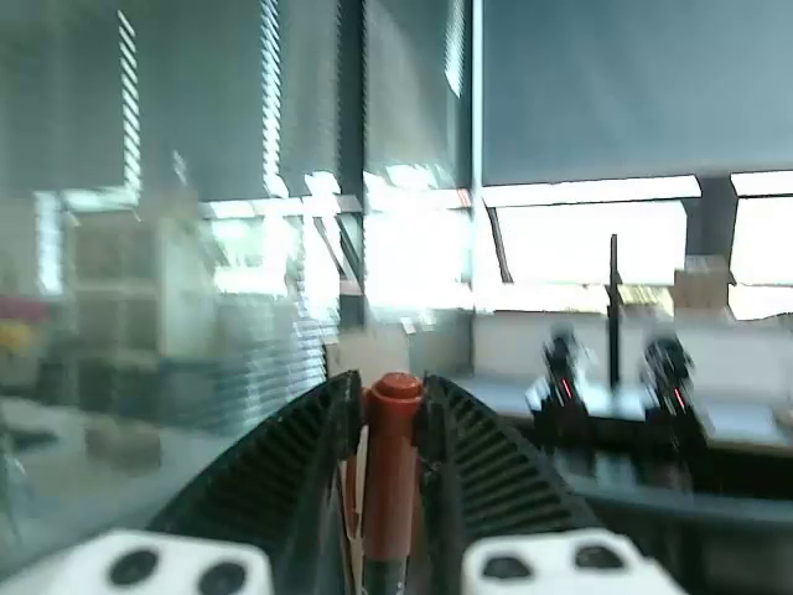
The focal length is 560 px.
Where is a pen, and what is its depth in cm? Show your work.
Position in the image: (395, 445)
Endpoints: (364, 482), (415, 484)
Apparent size = √((415 − 364)² + (484 − 482)²) = 51 px
Real size ≈ 1.2 cm
Depth = focal length × real size ÷ apparent size = 560 × 1.2 ÷ 51 = 13.2 cm
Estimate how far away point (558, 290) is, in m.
2.031
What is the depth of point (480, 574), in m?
0.077
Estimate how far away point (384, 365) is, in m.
1.531
